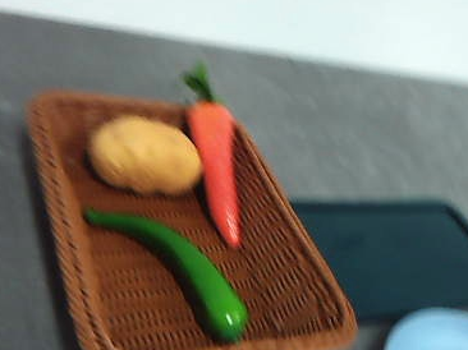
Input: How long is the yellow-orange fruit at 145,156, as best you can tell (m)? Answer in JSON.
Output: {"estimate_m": 0.094}
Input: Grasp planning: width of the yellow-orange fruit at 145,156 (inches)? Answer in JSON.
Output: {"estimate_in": 2.5}
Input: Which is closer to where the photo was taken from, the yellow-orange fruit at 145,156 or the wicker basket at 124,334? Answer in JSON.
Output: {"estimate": "wicker basket"}
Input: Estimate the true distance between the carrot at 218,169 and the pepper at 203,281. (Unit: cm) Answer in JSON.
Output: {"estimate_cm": 13.0}
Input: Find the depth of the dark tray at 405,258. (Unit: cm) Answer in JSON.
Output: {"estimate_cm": 61.3}
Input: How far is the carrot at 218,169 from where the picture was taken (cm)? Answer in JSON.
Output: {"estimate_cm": 51.2}
